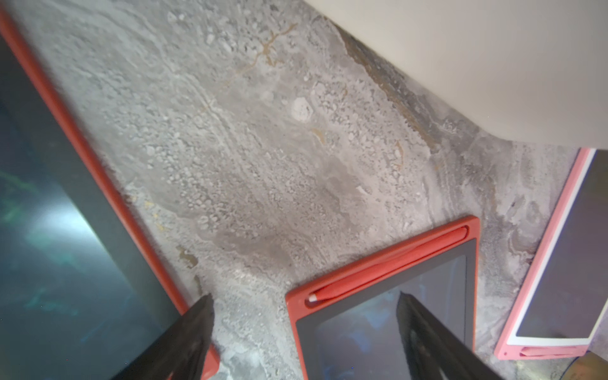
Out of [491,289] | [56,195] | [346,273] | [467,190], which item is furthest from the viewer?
[491,289]

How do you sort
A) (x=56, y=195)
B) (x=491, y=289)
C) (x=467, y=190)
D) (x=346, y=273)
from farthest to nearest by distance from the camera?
1. (x=491, y=289)
2. (x=467, y=190)
3. (x=346, y=273)
4. (x=56, y=195)

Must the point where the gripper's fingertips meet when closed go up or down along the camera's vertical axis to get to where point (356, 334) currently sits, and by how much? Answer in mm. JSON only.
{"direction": "down", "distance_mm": 37}

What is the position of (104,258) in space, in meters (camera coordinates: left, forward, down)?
(0.080, 0.085, 0.027)

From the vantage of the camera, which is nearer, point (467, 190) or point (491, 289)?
point (467, 190)

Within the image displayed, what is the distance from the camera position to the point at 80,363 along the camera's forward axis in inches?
3.51

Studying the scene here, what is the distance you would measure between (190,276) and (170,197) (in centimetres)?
3.6

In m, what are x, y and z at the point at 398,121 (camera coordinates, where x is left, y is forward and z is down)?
(-0.052, 0.119, -0.034)

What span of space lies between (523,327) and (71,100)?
352 millimetres

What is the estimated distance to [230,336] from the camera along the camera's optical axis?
0.367 ft

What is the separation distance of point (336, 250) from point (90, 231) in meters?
0.110

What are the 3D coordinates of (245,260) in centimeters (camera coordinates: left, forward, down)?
(2.9, 10.6, 3.4)

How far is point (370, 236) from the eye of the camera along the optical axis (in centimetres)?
12.9

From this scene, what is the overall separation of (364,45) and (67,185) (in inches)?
5.27

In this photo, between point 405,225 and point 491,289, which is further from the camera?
point 491,289

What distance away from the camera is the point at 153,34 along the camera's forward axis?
78mm

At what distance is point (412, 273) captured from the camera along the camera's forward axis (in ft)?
0.461

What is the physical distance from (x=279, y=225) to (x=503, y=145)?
16.6cm

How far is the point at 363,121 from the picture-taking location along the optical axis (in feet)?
0.366

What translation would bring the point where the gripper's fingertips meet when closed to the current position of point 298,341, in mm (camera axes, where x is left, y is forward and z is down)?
(4, 26, 32)

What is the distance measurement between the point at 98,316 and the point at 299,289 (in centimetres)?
8.7

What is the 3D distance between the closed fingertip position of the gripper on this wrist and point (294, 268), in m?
0.023

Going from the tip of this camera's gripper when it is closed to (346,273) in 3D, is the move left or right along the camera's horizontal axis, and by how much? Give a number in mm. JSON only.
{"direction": "right", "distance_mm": 24}

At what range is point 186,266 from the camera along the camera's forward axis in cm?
9.8

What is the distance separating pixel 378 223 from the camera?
0.422ft

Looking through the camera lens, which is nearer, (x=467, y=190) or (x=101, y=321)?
(x=101, y=321)

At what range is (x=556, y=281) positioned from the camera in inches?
8.01
